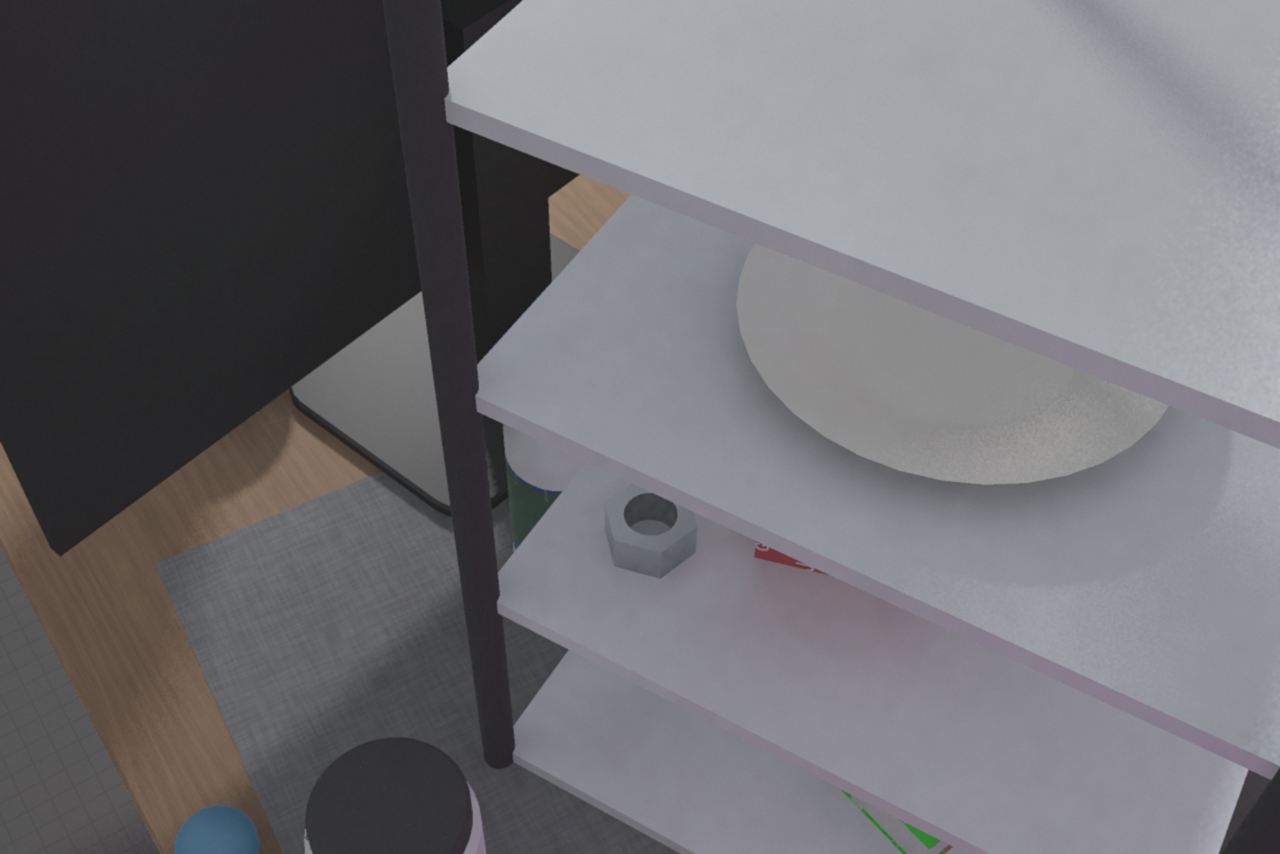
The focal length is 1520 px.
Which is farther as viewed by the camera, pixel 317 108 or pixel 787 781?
pixel 787 781

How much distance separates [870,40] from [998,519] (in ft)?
0.571

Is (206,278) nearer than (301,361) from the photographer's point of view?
Yes

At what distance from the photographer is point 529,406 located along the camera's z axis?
1.887 ft

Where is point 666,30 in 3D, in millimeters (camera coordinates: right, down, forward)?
(9, -130, 499)

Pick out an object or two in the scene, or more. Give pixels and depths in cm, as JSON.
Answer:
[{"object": "monitor", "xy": [231, 242], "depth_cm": 73.0}]

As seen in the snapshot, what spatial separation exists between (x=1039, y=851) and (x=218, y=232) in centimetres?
45.9

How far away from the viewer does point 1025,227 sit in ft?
1.436

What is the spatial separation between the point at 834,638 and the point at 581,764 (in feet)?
0.590

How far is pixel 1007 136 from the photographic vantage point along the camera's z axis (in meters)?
0.465

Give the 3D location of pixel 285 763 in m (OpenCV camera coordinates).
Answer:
(-0.185, 0.175, 0.791)

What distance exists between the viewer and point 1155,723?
497 mm

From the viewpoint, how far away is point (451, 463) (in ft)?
1.983

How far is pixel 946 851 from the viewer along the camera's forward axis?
75.3 centimetres

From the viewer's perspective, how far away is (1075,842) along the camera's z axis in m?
0.610

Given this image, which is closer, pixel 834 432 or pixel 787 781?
pixel 834 432

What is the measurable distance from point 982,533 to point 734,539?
18.6cm

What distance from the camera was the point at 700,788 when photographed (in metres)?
0.775
